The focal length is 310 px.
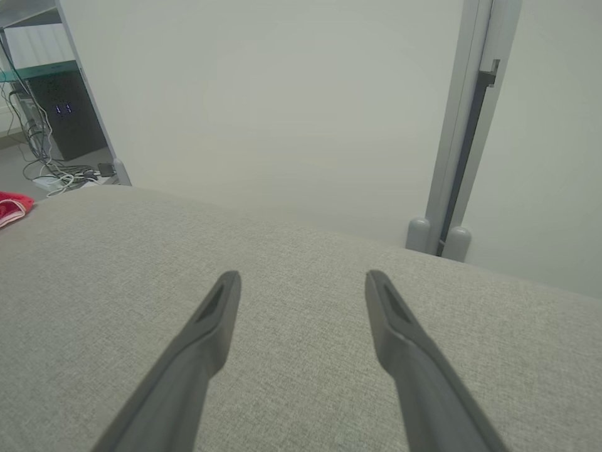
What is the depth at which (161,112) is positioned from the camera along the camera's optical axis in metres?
0.829

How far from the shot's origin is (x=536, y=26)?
399 millimetres

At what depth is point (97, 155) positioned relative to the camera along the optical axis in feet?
6.649

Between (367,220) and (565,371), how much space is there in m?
0.498

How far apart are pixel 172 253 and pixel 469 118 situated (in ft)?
1.561

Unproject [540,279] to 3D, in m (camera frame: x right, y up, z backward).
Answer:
(0.416, -0.092, -0.529)

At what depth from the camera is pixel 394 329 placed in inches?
3.13

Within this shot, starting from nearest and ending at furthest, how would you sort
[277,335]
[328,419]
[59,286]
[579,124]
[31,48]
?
[328,419], [277,335], [59,286], [579,124], [31,48]

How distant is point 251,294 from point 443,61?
448 mm

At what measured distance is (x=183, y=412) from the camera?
0.059m

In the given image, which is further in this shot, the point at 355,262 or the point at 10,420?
the point at 355,262

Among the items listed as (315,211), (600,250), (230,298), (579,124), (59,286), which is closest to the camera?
(230,298)

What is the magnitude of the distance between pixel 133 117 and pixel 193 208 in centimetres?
65.1

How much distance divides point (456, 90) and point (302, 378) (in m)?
0.483

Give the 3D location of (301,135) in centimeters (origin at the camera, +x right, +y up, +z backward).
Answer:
(-0.1, 18.4, -64.9)

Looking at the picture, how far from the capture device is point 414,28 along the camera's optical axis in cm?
47.1

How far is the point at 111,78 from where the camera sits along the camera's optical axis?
2.821ft

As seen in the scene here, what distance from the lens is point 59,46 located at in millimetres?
2454

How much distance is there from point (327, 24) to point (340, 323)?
0.508m

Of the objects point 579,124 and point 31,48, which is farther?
point 31,48

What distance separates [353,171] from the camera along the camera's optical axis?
0.627 meters

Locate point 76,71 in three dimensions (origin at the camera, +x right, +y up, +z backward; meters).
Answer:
(-1.376, 0.945, -1.912)

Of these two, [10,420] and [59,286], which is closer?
[10,420]
